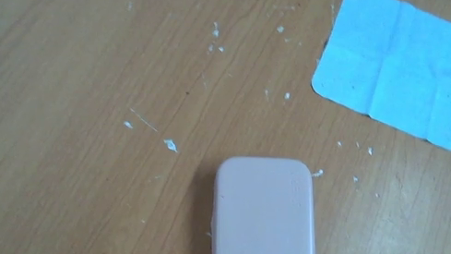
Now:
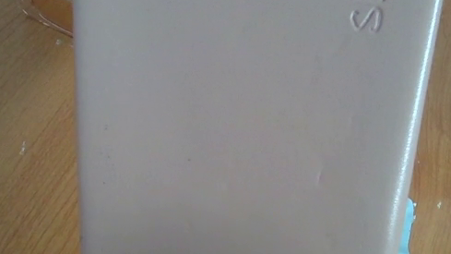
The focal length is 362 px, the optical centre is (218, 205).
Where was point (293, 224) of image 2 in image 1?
out of view
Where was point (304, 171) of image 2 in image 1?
out of view
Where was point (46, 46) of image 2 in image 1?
out of view
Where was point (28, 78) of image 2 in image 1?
out of view
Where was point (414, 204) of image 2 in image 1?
out of view
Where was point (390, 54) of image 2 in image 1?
out of view
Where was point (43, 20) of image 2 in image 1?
out of view
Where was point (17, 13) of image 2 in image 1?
out of view
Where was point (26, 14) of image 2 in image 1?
out of view
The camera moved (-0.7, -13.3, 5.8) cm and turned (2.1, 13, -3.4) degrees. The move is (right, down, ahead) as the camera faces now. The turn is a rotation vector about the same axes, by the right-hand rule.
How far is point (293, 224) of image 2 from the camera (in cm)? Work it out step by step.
In image 1: out of view, so can't triangulate
Depth by eye ≈ 7.3 cm
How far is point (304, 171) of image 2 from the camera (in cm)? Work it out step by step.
In image 1: out of view, so can't triangulate
Depth by eye ≈ 7.1 cm
